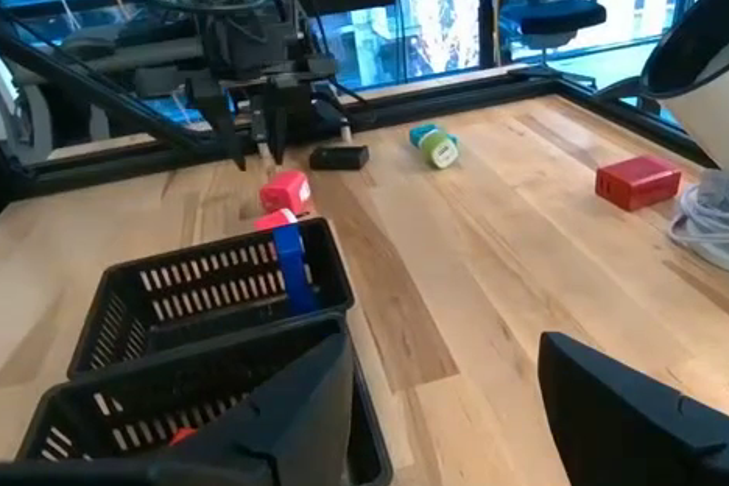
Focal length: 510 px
**Moving forward 700 mm along where it's aimed, does the hand stay short of the red plug block located at (637, 181)?**
No

**Tell me the sideways distance I'd have to cover to line up with the red plug block located at (637, 181). [mm]**
Right 183 mm

